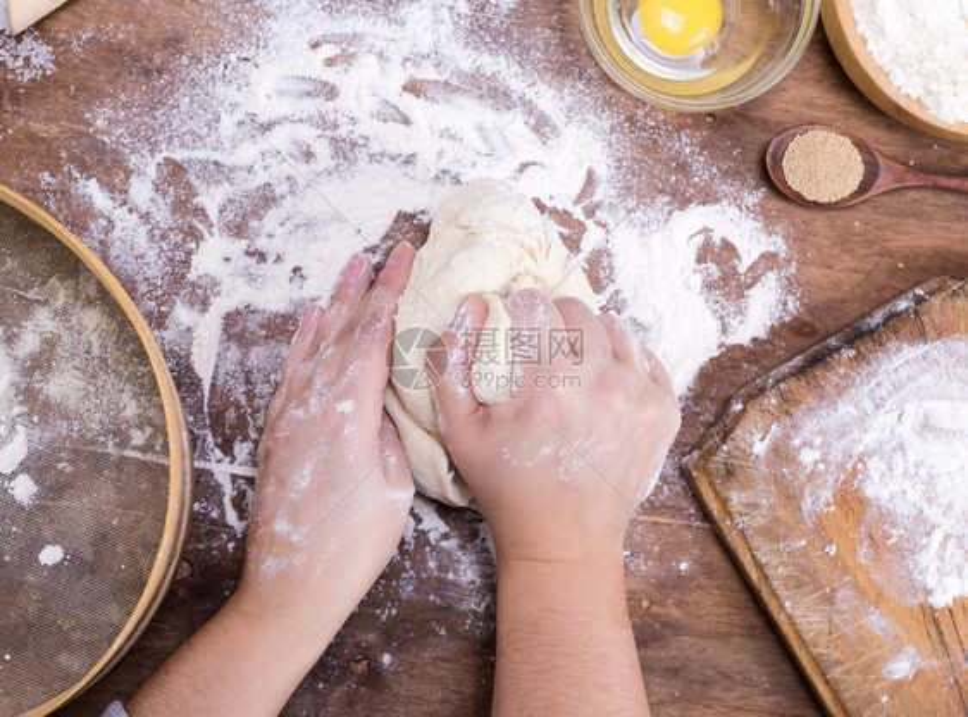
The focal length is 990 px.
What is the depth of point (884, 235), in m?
0.482
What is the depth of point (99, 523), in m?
0.438
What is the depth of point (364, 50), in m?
0.484
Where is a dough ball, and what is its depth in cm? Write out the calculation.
Pixel: (434, 293)
Endpoints: (417, 486), (514, 190)
Size in the image = √((514 - 417)² + (486 - 190)²) = 311 px
Real size ≈ 14.0 cm
Distance = focal length × real size / size in the image = 990 × 14.0 / 311 = 44.6 cm
